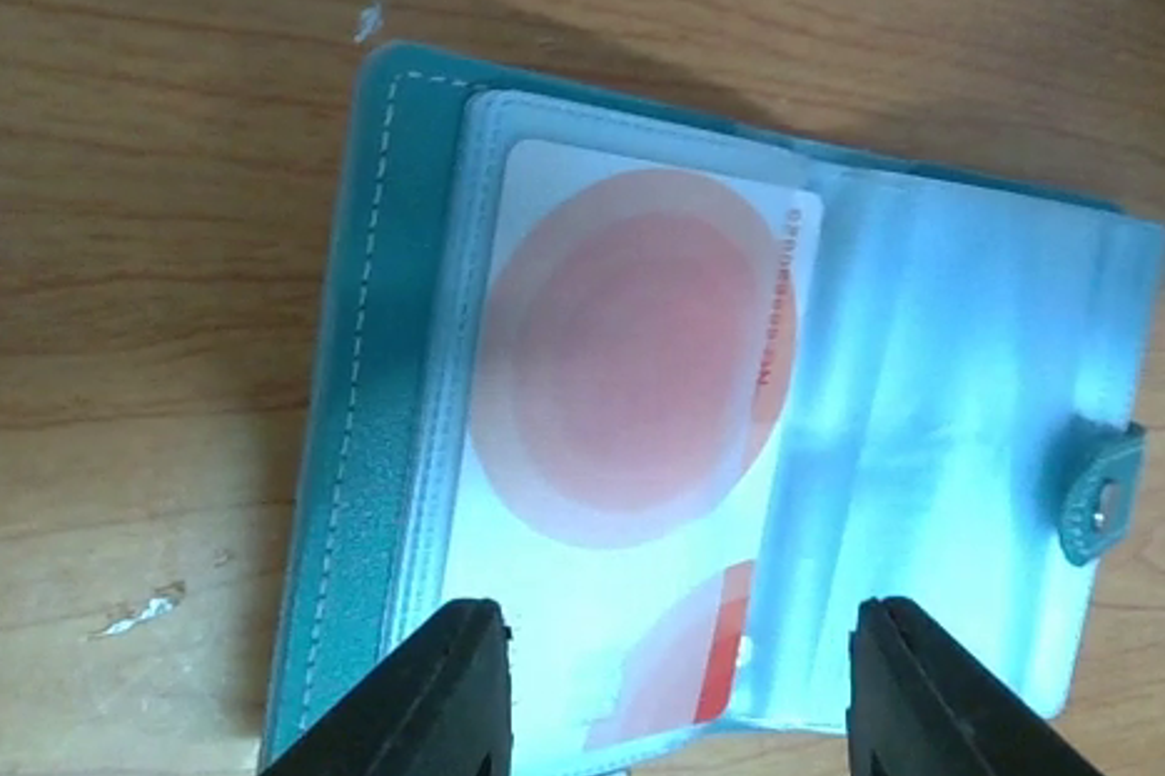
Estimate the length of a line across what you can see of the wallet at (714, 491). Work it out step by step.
Physical size ~ 9.5 cm
Opposite edges: (676, 745), (768, 133)
Apparent size = sqrt((768 - 676)**2 + (745 - 133)**2) = 619 px
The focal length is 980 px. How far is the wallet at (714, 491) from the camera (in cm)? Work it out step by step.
Depth = focal length * physical size / apparent size = 980 * 9.5 / 619 = 15.0 cm
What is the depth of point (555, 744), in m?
0.137
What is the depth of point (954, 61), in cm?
17.5
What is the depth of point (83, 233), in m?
0.117
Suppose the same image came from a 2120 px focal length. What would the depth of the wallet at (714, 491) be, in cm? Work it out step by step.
Depth = focal length * physical size / apparent size = 2120 * 9.5 / 619 = 32.5 cm
